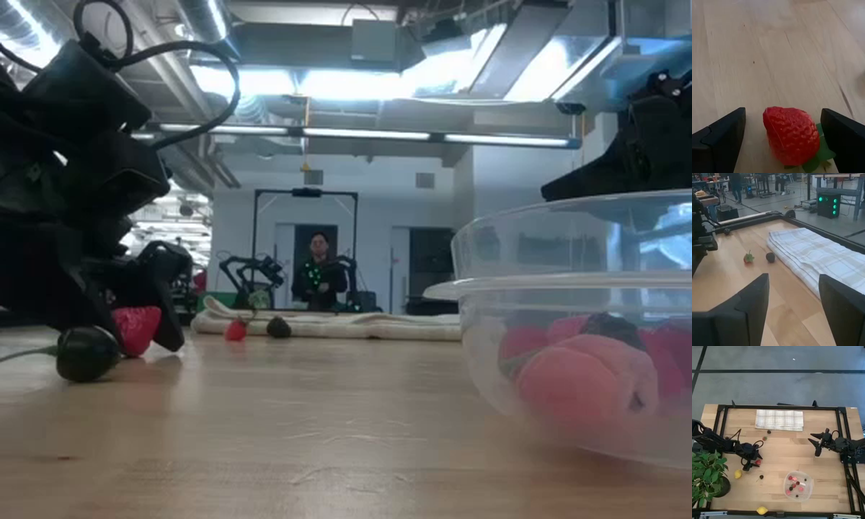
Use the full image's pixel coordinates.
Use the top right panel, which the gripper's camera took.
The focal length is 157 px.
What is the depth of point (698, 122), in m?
0.108
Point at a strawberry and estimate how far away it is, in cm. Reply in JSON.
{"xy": [790, 134], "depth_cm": 8.3}
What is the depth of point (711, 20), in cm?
15.6
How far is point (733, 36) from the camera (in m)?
0.147
